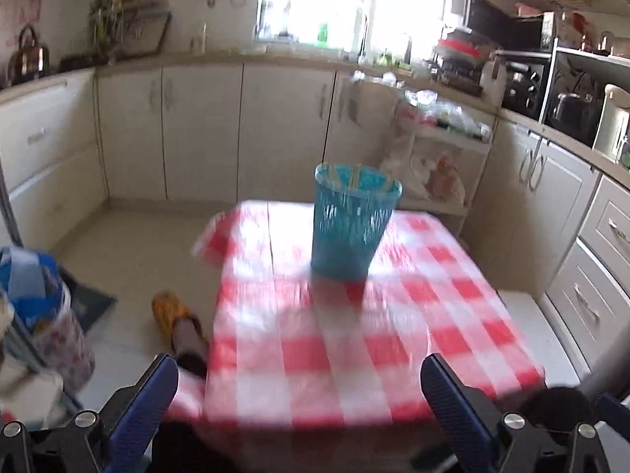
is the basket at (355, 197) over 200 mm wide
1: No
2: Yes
1
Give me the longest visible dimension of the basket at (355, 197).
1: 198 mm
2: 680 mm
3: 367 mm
1
